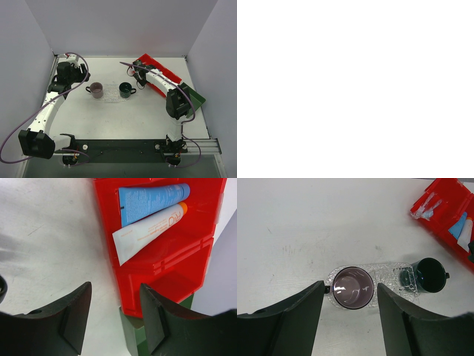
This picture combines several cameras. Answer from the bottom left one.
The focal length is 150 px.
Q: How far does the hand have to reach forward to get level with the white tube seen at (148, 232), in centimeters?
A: The white tube seen at (148, 232) is 9.3 cm ahead.
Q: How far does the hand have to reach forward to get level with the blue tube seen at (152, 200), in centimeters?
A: The blue tube seen at (152, 200) is 11.6 cm ahead.
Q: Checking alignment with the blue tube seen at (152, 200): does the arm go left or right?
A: Going by the photo, right.
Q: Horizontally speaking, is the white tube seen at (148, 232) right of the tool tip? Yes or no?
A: Yes.
